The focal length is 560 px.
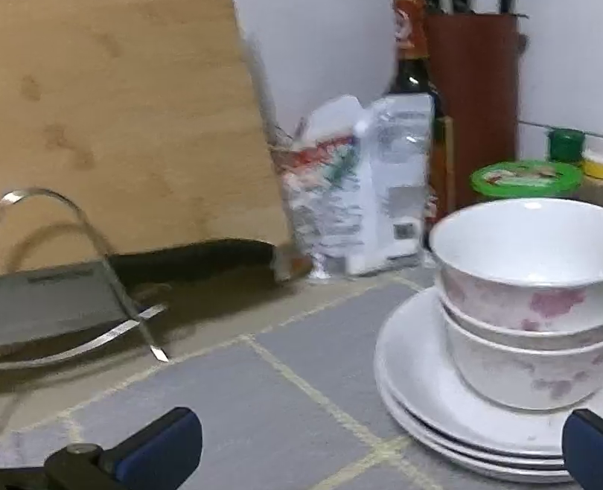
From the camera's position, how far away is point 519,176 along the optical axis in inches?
18.64

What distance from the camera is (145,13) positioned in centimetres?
39.8

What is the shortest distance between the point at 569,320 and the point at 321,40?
1.356ft

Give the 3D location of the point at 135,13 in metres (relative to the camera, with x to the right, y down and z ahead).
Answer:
(-0.134, -0.180, 0.394)

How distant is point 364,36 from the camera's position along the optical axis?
1.844 feet

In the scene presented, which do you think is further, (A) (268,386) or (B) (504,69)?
(B) (504,69)

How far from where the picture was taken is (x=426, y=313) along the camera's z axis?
337 mm

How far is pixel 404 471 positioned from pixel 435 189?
302mm

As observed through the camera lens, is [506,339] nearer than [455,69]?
Yes

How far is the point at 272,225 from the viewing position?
1.451 feet

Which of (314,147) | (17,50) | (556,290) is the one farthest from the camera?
(314,147)

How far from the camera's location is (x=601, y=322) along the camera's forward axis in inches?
8.67

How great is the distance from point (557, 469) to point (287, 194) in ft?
1.118

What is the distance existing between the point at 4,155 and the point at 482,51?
16.94 inches

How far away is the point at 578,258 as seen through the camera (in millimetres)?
282

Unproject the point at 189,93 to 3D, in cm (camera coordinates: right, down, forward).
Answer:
(-8.9, -11.7, 41.5)

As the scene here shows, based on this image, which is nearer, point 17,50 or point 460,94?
point 17,50

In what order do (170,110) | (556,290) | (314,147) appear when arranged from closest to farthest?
(556,290) → (170,110) → (314,147)

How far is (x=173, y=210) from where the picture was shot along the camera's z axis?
1.321 feet

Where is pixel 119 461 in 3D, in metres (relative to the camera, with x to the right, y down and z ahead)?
(-0.038, 0.043, 0.102)

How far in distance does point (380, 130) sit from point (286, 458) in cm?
28.8

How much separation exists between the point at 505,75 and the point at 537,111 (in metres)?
0.067

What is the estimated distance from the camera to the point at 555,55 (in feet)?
1.693
